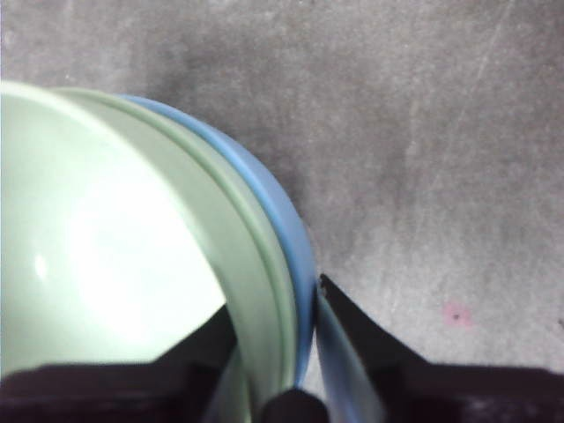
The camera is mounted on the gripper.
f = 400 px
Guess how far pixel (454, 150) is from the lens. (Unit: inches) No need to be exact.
6 in
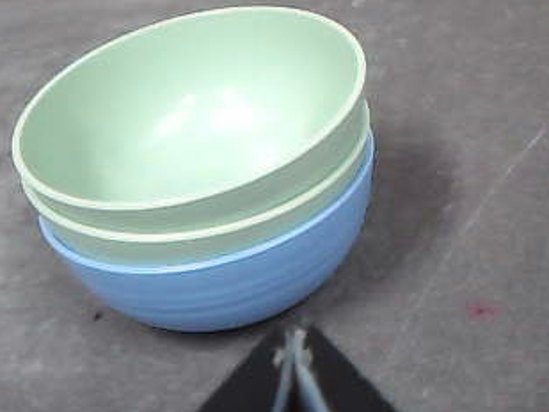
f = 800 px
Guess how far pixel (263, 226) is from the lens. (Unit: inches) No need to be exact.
11 in
